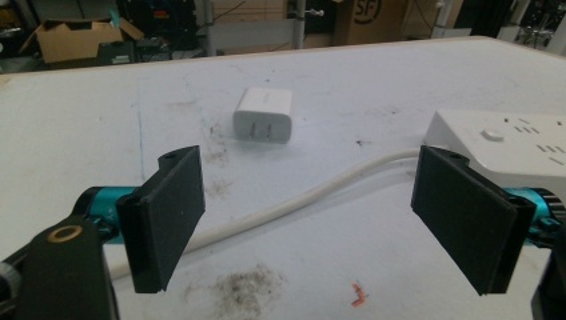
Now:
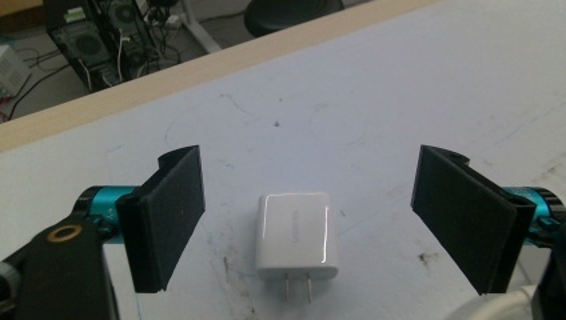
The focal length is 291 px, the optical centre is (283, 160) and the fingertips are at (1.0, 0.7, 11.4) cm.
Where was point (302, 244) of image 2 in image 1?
[269, 103]
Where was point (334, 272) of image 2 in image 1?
[289, 129]
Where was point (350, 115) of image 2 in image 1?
[323, 81]
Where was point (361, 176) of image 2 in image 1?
[323, 105]
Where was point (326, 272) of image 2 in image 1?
[283, 128]
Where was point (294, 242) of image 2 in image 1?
[264, 102]
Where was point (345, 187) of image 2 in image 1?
[310, 108]
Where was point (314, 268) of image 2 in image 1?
[275, 115]
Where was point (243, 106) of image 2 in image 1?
[245, 71]
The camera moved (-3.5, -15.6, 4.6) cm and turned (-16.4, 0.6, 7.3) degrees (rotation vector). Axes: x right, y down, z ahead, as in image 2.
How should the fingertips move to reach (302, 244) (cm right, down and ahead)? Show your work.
Match in image 1: (269, 103)
Lens distortion: small
Corrected for the turn = (269, 103) rotated by (16.4, -0.6, -7.3) degrees = (251, 12)
Disparity in y = 12 - 244 = -232 px
Pixels from centre = 12 - 160 = -148 px
Depth = (focal length * move down - pixels from centre * move ahead) / disparity = (291 * (-15.6) - (-148) * 4.6) / (-232) = (-4539.6 - (-680.8)) / (-232) = -3858.8 / (-232) = 16.6 cm
Right of the camera = (x - centre x) * depth / focal length = (302 - 283) * 16.6 / 291 = 1.1 cm
Down from the camera = (y - centre y) * depth / focal length = (244 - 160) * 16.6 / 291 = 4.8 cm
From the fingertips = (right, down, depth) - fingertips = (1.1, 4.8, 16.6) - (1.0, 0.7, 11.4) = (0.1, 4.1, 5.2) cm
If I closed now, would that point be between the fingertips? no
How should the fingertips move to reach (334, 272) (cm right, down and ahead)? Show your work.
Match in image 1: (289, 129)
Lens distortion: small
Corrected for the turn = (289, 129) rotated by (16.4, -0.6, -7.3) degrees = (276, 39)
Disparity in y = 39 - 272 = -233 px
Pixels from centre = 39 - 160 = -121 px
Depth = (focal length * move down - pixels from centre * move ahead) / disparity = (291 * (-15.6) - (-121) * 4.6) / (-233) = (-4539.6 - (-556.6)) / (-233) = -3983 / (-233) = 17.1 cm
Right of the camera = (x - centre x) * depth / focal length = (334 - 283) * 17.1 / 291 = 3.0 cm
Down from the camera = (y - centre y) * depth / focal length = (272 - 160) * 17.1 / 291 = 6.6 cm
From the fingertips = (right, down, depth) - fingertips = (3.0, 6.6, 17.1) - (1.0, 0.7, 11.4) = (2.0, 5.9, 5.7) cm
If I closed now, would that point be between the fingertips? no
